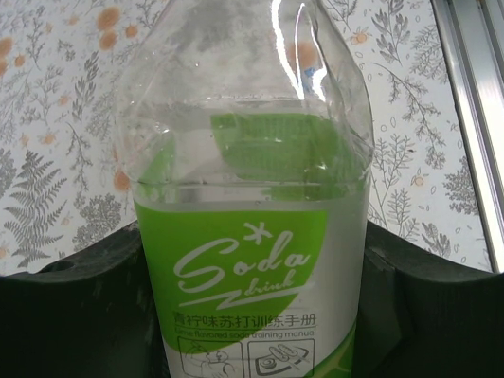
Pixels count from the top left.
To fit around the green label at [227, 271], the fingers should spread 0.035 metres.
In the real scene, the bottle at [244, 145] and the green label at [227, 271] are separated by 0.026 metres, point to point.
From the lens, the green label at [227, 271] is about 0.075 metres away.
